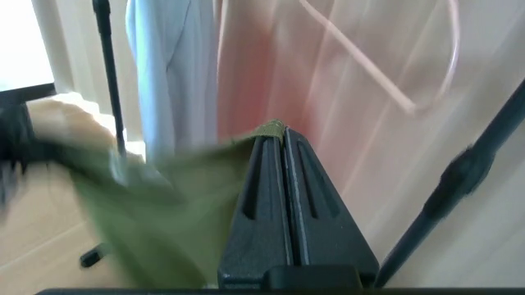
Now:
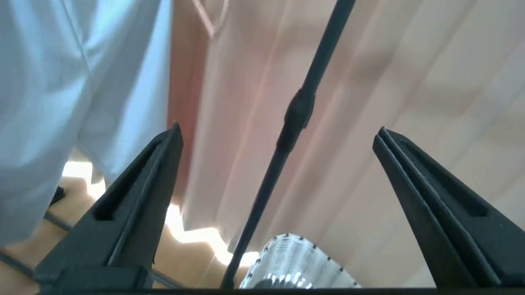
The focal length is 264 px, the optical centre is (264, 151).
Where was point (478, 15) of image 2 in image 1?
out of view
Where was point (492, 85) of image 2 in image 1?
out of view
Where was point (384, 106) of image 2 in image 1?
out of view
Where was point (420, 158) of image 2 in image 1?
on the gripper
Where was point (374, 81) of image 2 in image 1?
out of view
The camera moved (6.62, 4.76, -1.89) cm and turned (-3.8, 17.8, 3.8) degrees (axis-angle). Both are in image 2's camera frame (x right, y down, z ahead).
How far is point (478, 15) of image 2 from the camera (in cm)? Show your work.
In image 1: out of view, so can't triangulate
Estimated depth ≈ 44.5 cm
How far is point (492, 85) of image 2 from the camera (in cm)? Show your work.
In image 1: out of view, so can't triangulate
Estimated depth ≈ 49.0 cm
